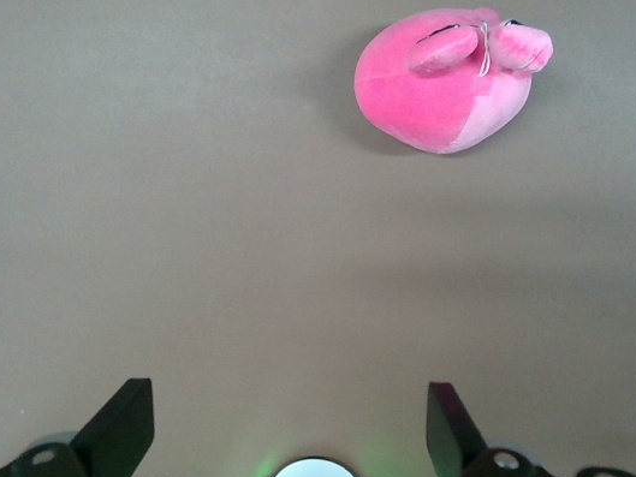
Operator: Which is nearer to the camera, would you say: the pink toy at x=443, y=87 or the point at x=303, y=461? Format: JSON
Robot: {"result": "pink toy at x=443, y=87"}
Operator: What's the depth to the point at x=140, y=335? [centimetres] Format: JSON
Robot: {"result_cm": 66.9}
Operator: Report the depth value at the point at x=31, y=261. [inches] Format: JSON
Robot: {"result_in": 25.6}
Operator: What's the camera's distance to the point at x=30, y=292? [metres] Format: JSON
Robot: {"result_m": 0.663}
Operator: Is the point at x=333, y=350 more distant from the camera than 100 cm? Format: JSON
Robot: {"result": false}
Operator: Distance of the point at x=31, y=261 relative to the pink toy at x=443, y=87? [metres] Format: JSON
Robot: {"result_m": 0.589}
